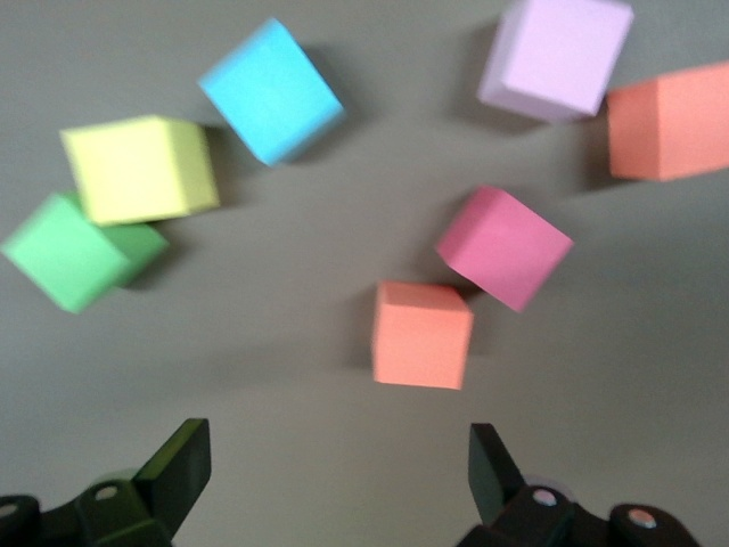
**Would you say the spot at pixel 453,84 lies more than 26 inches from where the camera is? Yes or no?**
No

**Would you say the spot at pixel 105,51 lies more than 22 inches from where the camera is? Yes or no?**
No

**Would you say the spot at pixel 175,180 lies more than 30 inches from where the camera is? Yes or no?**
No

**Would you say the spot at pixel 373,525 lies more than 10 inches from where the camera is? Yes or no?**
Yes

